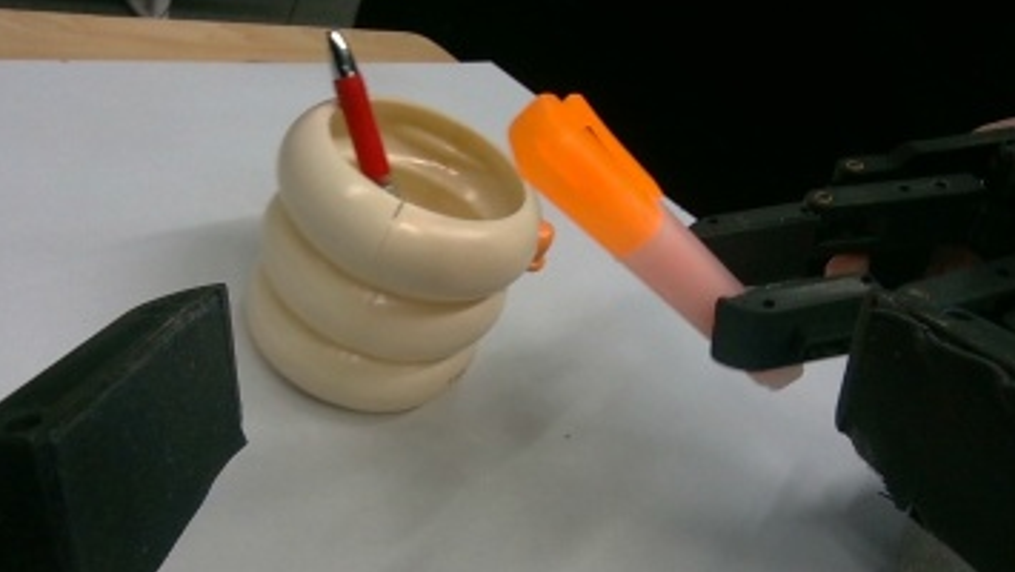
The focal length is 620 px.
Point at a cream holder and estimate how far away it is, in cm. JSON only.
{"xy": [384, 273], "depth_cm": 20.6}
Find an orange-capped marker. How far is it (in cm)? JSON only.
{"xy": [576, 161], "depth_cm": 13.4}
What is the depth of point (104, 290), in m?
0.25
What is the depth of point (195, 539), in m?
0.20
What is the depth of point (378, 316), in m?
0.22
